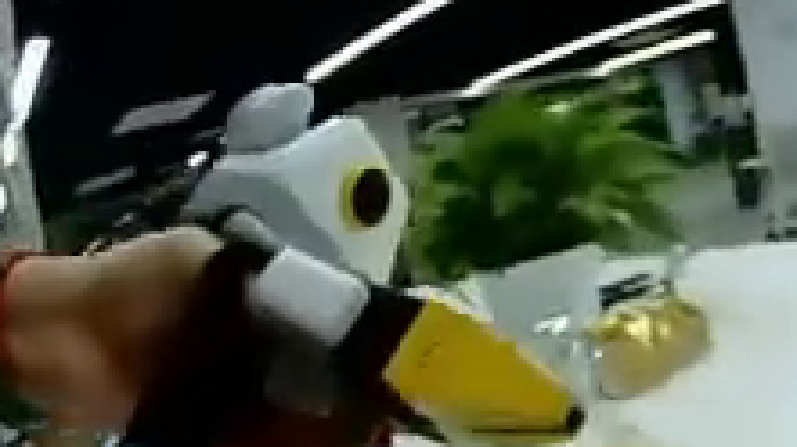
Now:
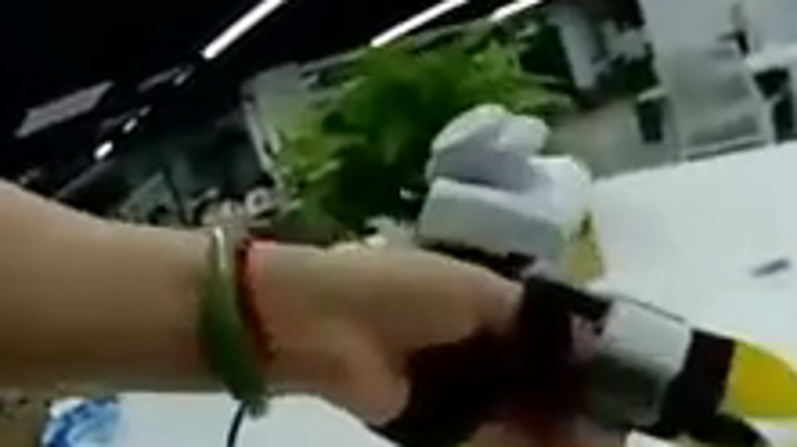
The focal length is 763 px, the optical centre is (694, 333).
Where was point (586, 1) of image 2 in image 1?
[691, 62]
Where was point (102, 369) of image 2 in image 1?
moved
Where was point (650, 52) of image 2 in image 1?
[752, 119]
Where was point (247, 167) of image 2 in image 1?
hidden
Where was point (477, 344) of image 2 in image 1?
moved
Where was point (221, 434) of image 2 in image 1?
out of view
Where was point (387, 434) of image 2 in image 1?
moved
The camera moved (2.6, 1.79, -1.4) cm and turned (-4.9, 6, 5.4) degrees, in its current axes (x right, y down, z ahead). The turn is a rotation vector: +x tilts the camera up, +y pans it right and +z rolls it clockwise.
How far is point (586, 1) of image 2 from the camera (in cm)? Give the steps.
Same point in image 1: (691, 62)
Lens distortion: too large to triangulate
Depth ≈ 510.2 cm
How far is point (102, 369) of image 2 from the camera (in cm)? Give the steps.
Same point in image 1: it moved, so can't triangulate
Depth ≈ 22.5 cm
